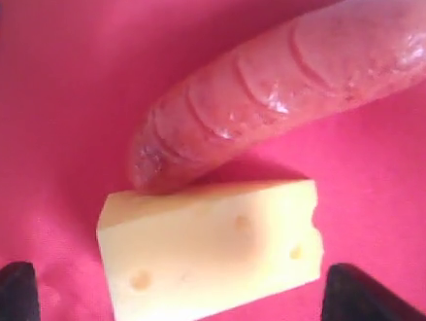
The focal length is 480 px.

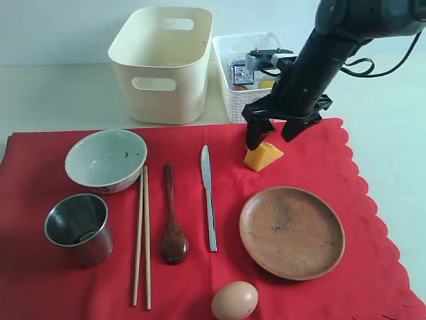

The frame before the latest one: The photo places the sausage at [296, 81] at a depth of 126 millimeters.
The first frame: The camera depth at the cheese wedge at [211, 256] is 136 millimeters.
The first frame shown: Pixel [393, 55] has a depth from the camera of 119 millimeters.
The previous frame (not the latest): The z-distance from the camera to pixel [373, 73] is 121 millimeters.
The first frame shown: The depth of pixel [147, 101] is 159 millimeters.
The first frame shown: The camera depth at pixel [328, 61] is 122 millimeters.
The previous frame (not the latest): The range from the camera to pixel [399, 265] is 153 millimeters.
